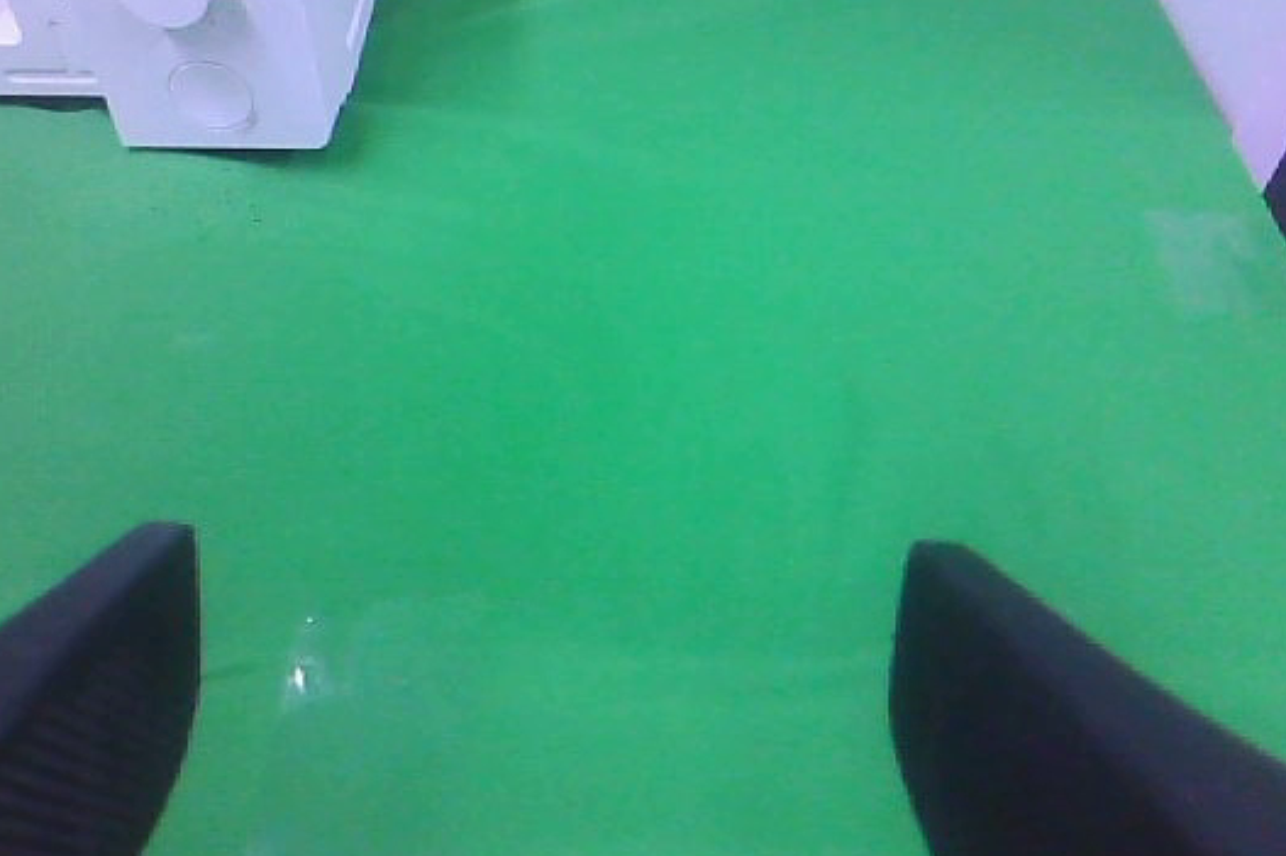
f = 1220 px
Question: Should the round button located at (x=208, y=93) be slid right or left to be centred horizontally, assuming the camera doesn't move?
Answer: right

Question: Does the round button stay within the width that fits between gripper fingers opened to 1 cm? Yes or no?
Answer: no

